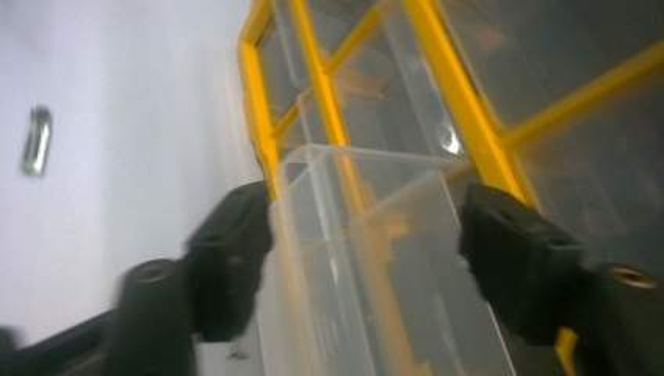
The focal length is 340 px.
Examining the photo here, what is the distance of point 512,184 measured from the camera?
149 mm

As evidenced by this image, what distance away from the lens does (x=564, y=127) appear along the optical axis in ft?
0.451

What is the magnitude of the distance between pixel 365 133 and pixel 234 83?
0.202 metres

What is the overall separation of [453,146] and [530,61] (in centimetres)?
4.8

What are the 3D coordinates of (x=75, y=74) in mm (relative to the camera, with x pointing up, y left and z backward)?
(94, 210, -278)

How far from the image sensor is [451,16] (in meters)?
0.180

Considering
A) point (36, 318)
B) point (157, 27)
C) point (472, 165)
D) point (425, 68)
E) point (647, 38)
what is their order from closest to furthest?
point (647, 38), point (472, 165), point (425, 68), point (36, 318), point (157, 27)

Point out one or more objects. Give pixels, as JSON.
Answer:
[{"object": "clear plastic drawer", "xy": [368, 259]}]

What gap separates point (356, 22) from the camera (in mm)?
235

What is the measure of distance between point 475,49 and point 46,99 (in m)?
0.303

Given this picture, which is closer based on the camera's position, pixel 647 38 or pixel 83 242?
pixel 647 38

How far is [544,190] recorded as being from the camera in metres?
0.143

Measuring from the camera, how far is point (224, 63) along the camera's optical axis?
1.217 feet

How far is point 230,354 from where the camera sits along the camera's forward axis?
0.253 meters

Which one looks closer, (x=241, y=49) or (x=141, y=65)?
(x=141, y=65)

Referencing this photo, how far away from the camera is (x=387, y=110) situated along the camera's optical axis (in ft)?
0.705

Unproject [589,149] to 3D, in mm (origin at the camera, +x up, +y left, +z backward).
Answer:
(15, -101, -131)

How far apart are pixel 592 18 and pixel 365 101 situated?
0.417ft
